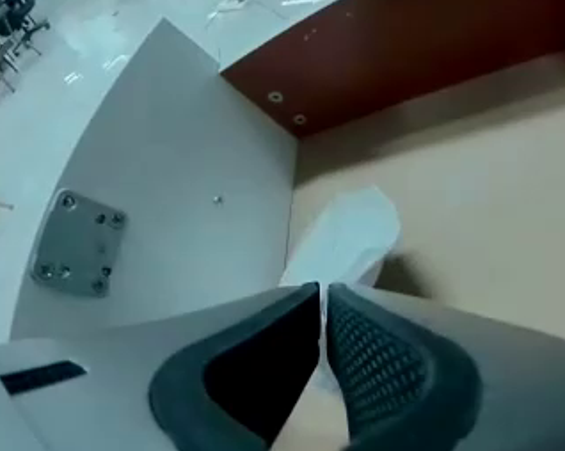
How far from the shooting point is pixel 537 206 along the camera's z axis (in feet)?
0.409

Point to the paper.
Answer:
(347,231)

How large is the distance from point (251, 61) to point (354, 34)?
3.15 inches

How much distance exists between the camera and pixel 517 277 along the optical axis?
0.130m

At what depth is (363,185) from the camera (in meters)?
0.206

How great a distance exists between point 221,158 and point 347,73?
11.5 cm

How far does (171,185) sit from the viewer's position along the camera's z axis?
166 mm

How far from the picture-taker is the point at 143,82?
14.9 cm

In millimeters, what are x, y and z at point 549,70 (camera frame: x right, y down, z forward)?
(194, -99, 113)

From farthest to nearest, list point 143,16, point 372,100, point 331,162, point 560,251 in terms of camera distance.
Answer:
point 143,16, point 331,162, point 372,100, point 560,251

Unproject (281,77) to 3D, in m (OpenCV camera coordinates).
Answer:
(-0.003, -0.113, 0.185)

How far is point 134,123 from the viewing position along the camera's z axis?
5.79 inches

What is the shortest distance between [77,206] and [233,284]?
112mm

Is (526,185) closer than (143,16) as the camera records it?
Yes

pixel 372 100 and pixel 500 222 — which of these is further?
pixel 372 100

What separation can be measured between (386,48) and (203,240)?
0.181 metres

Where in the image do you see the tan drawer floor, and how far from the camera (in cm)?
(549, 208), 11.9 cm

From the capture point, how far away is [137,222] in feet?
0.493

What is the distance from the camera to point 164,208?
0.163m
